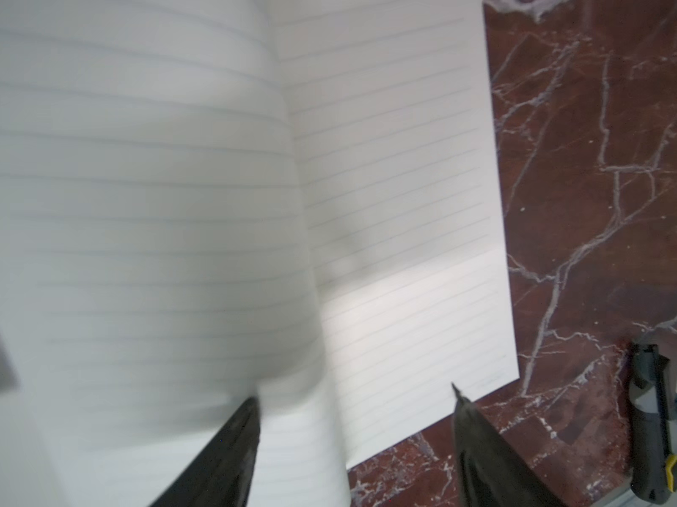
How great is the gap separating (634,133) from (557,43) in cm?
7.7

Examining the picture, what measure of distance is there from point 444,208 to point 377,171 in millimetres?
38

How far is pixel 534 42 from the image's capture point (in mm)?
126

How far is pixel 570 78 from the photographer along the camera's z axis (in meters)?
0.135

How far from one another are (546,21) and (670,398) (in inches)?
10.72

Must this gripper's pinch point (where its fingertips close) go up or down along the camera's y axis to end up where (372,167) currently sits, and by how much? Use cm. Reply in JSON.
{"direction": "up", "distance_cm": 8.3}

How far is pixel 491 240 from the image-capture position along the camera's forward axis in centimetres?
14.4

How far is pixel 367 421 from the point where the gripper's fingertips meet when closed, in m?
0.070

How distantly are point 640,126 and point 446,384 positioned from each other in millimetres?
180

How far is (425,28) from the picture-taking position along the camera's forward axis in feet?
0.361

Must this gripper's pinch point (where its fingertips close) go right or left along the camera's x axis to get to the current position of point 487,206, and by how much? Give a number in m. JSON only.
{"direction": "right", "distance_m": 0.068}

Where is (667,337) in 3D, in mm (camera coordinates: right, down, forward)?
(261, 62, 211)

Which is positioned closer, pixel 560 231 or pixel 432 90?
pixel 432 90

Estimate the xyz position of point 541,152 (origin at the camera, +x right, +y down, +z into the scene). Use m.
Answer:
(0.106, -0.049, 0.141)

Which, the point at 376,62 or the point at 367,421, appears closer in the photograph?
the point at 376,62

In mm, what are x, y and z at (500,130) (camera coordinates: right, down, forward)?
(78, -55, 132)

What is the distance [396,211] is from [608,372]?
0.713ft

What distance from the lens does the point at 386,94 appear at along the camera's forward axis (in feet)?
0.370

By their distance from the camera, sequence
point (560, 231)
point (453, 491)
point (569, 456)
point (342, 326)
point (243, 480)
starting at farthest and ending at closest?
point (569, 456) → point (453, 491) → point (560, 231) → point (342, 326) → point (243, 480)

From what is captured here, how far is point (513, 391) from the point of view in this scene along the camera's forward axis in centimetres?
18.1

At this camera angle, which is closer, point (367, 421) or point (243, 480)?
point (243, 480)

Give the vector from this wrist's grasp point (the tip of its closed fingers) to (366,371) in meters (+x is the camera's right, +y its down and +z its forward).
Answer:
(0.008, 0.007, 0.051)

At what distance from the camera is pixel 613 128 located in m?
0.149

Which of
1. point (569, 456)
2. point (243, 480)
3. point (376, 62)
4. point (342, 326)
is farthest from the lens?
point (569, 456)

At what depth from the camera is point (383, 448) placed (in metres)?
0.163

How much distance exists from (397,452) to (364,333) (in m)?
0.081

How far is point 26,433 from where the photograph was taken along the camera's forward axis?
0.106 metres
